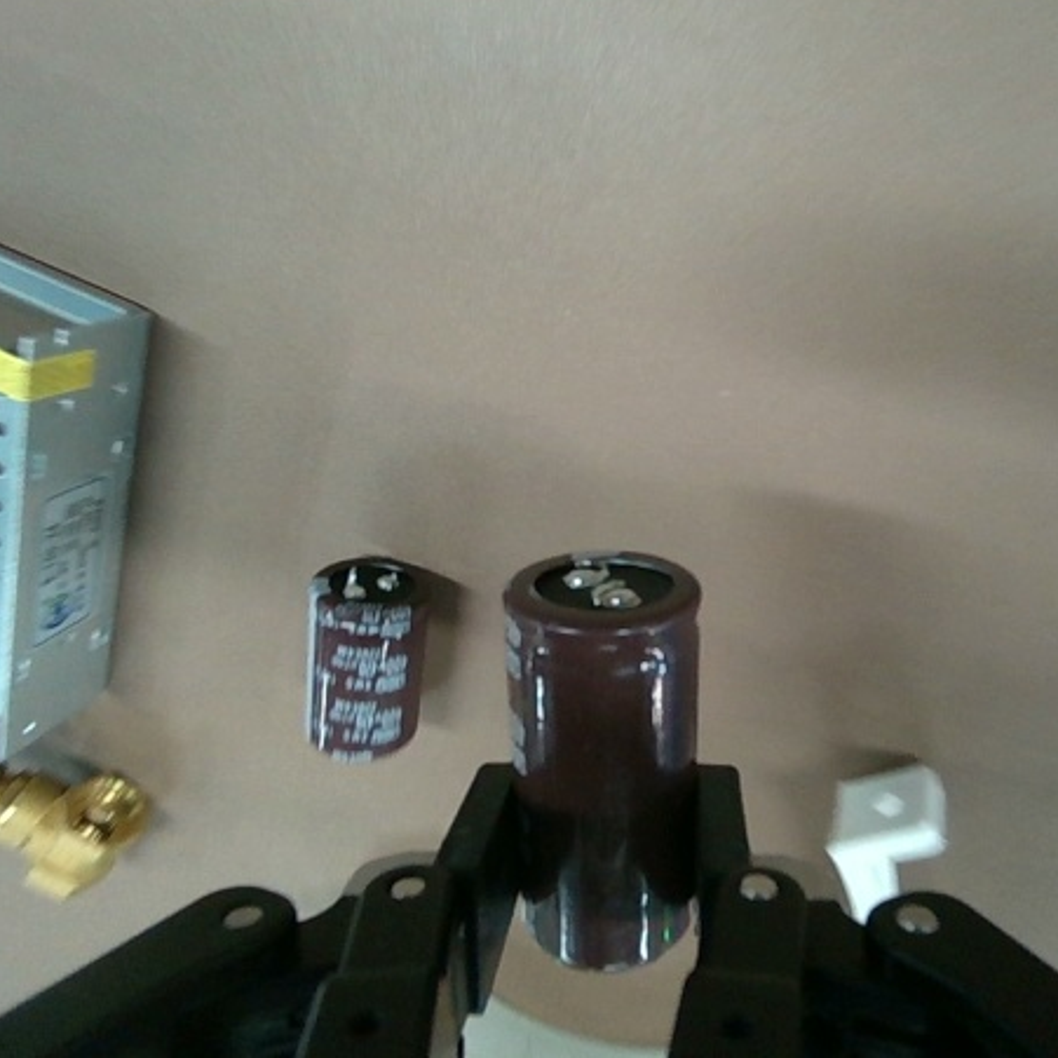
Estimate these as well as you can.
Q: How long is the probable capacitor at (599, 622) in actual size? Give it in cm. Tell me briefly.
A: I'd say 7 centimetres.
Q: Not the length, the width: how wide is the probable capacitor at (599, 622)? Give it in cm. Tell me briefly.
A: I'd put it at 3 centimetres.
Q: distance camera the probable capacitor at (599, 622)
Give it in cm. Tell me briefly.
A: Estimated at 13 centimetres.
